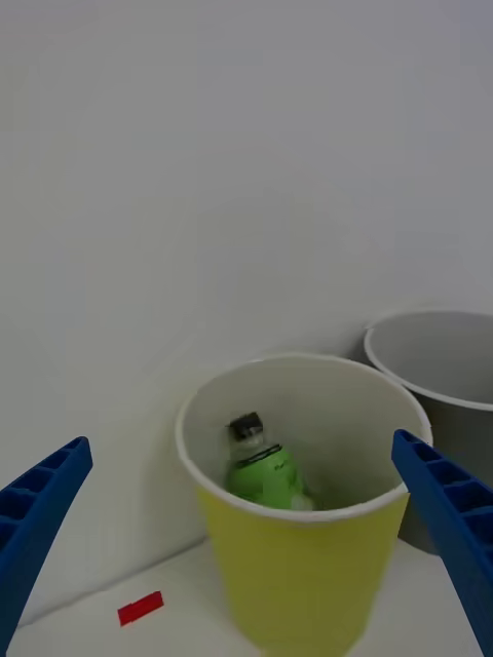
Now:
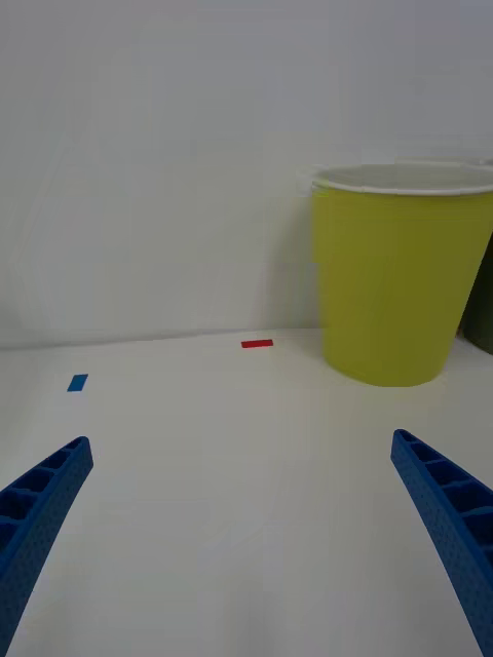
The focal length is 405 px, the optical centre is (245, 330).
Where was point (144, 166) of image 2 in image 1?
out of view
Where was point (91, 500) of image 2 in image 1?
out of view
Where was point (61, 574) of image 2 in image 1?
out of view
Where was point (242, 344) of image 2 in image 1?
[120, 615]
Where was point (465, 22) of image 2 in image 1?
[325, 201]
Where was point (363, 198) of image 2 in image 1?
[261, 519]
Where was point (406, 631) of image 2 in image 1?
out of view
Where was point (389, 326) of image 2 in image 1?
[316, 616]
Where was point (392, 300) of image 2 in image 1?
[316, 595]
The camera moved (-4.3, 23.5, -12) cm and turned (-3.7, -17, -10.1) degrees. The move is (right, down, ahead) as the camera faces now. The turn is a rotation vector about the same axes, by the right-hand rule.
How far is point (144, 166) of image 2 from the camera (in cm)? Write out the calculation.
Same point in image 1: out of view, so can't triangulate
Depth ≈ 49.5 cm
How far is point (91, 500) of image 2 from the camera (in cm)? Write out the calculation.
Same point in image 1: out of view, so can't triangulate
Depth ≈ 35.0 cm
